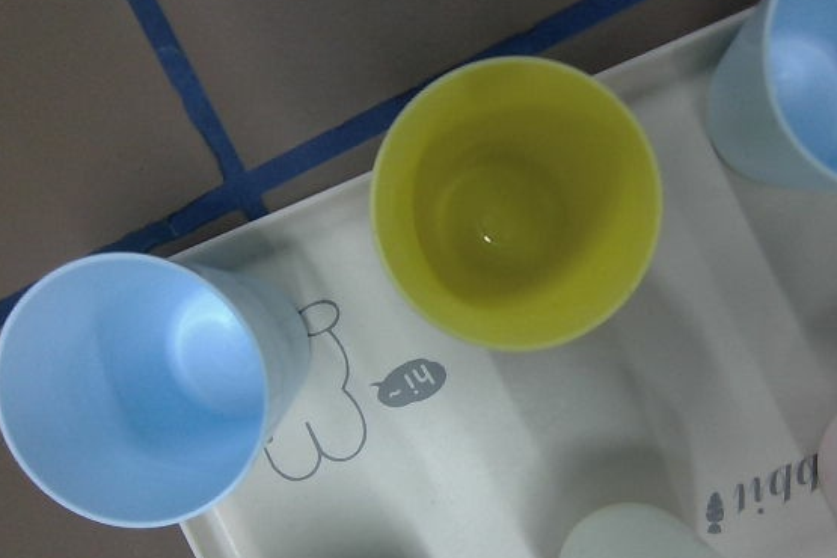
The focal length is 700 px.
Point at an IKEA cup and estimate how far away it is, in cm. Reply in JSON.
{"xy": [147, 370], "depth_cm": 23.5}
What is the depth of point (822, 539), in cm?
26.0
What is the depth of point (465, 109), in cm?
19.0
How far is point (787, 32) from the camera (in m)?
0.23
